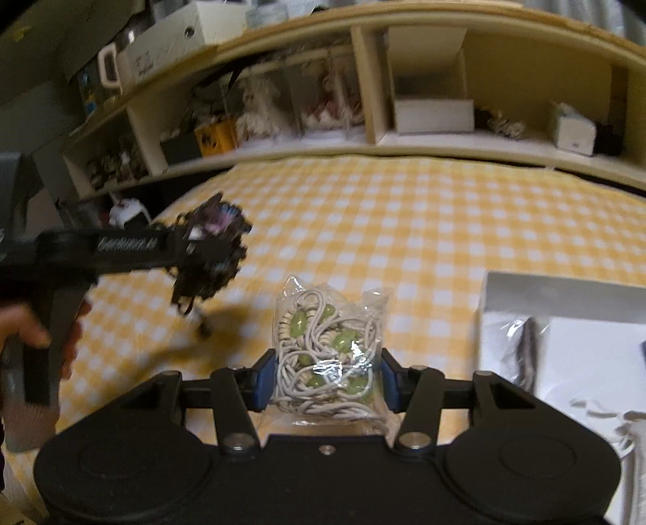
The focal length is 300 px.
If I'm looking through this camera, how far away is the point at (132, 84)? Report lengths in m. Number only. 0.579
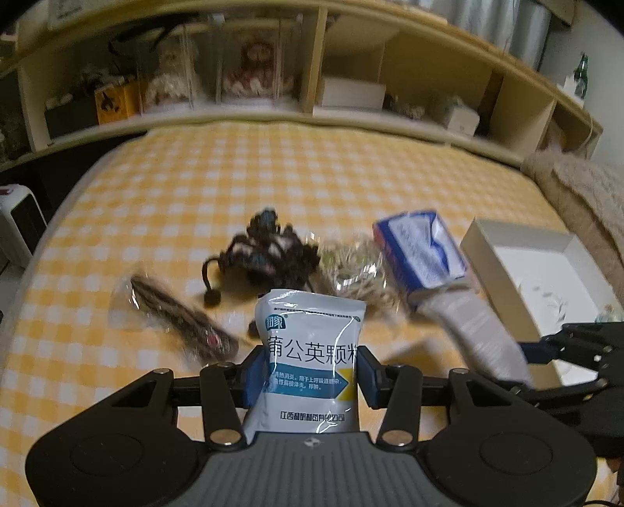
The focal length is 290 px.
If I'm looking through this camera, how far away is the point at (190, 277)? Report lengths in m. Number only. 0.271
